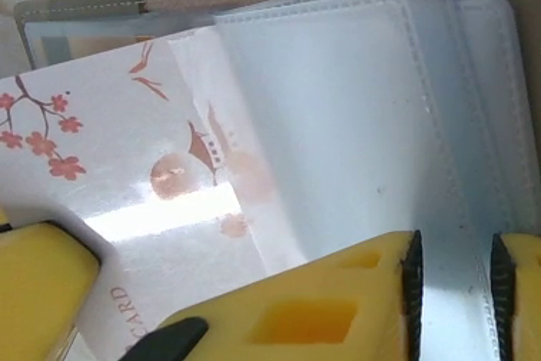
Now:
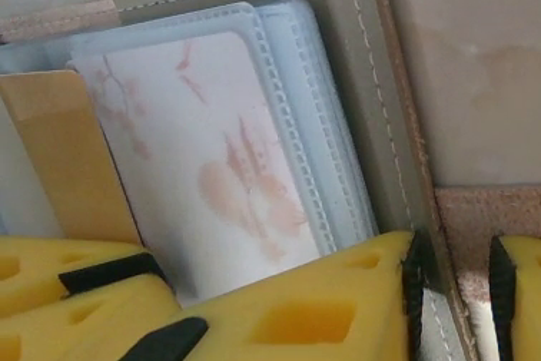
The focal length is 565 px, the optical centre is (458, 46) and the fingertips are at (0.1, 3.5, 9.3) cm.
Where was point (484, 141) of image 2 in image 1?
out of view
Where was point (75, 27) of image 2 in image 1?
[221, 2]
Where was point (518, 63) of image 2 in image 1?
out of view
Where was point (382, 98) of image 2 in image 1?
out of view
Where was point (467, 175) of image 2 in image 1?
out of view
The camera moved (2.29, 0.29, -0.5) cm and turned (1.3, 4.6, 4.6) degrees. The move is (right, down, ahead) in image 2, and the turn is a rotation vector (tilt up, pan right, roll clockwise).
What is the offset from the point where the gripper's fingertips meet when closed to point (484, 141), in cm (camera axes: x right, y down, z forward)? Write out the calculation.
Match in image 1: out of view, so can't triangulate
Depth ≈ 8.8 cm
Right of the camera = (x − centre x) × depth / focal length = (484 − 458) × 8.8 / 565 = 0.4 cm
Down from the camera = (y − centre y) × depth / focal length = (141 − 46) × 8.8 / 565 = 1.5 cm
Offset = (right, down, depth) − fingertips = (0.4, 1.5, 8.8) − (0.1, 3.5, 9.3) = (0.3, -2.0, -0.5) cm
Would the fingertips close on that exact spot? no
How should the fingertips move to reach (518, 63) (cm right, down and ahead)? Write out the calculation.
Match in image 1: out of view, so can't triangulate
Depth ≈ 8.1 cm
Right of the camera = (x − centre x) × depth / focal length = (518 − 458) × 8.1 / 565 = 0.9 cm
Down from the camera = (y − centre y) × depth / focal length = (63 − 46) × 8.1 / 565 = 0.2 cm
Offset = (right, down, depth) − fingertips = (0.9, 0.2, 8.1) − (0.1, 3.5, 9.3) = (0.8, -3.3, -1.2) cm
Would the fingertips close on that exact spot? no
